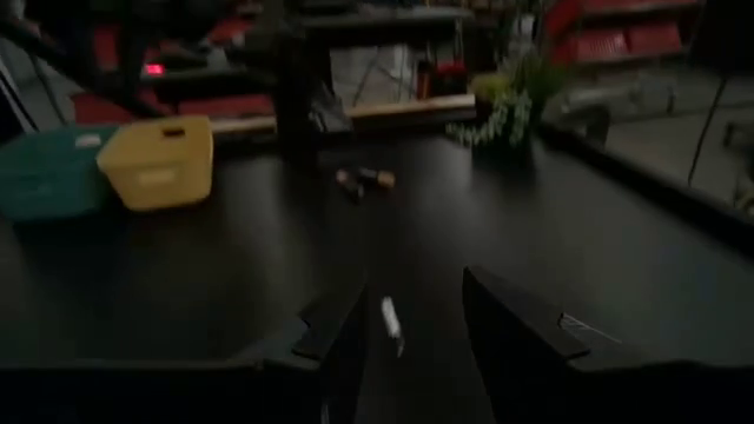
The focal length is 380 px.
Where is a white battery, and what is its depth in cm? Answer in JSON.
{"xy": [391, 317], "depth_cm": 25.9}
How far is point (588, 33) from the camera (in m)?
2.87
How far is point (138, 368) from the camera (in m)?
0.04
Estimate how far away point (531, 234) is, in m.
0.35
